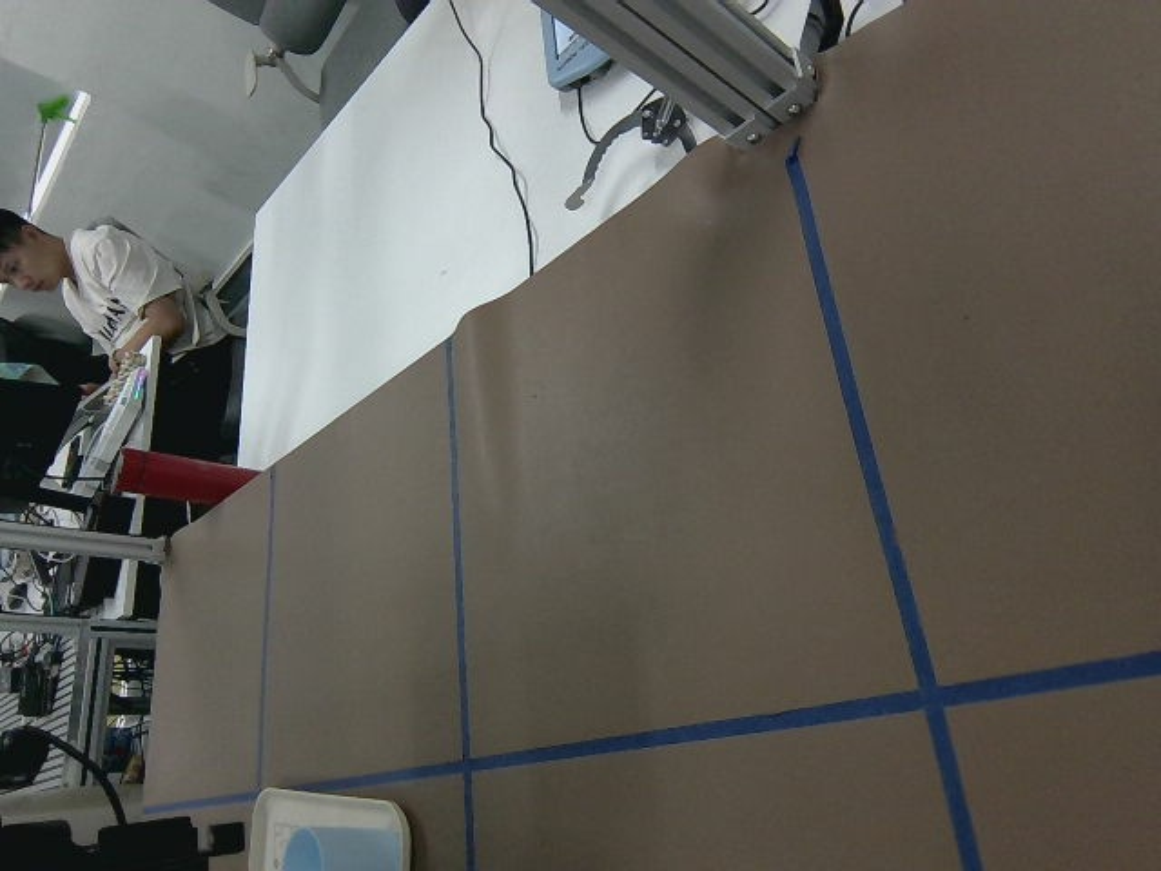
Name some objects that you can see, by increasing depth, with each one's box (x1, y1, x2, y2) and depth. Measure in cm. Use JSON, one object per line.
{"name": "black metal clamp", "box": [566, 96, 697, 210], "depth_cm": 77.5}
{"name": "white plastic tray", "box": [249, 788, 410, 871], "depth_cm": 89.5}
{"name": "blue-grey tablet device", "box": [542, 11, 611, 91], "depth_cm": 90.2}
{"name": "red cylinder", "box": [114, 448, 259, 504], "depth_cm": 120.0}
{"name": "black computer monitor", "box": [0, 377, 80, 510], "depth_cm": 190.6}

